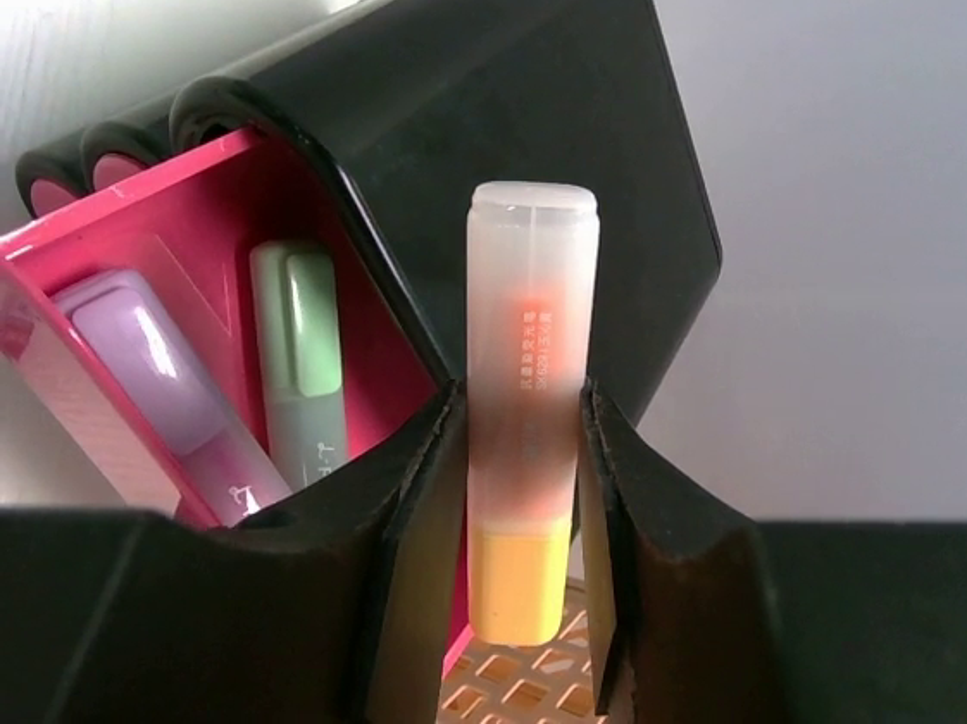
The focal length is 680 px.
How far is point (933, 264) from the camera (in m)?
0.377
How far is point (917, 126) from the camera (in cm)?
39.0
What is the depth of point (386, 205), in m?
0.173
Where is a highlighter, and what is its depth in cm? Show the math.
Pixel: (293, 271)
Edges: (261, 367), (340, 360)
Apparent size = sqrt((340 - 261)**2 + (367 - 360)**2) = 79 px
Physical size ~ 2.2 cm
Depth = focal length * physical size / apparent size = 680 * 2.2 / 79 = 18.9 cm
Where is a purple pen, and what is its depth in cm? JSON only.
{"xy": [112, 309], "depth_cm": 15.0}
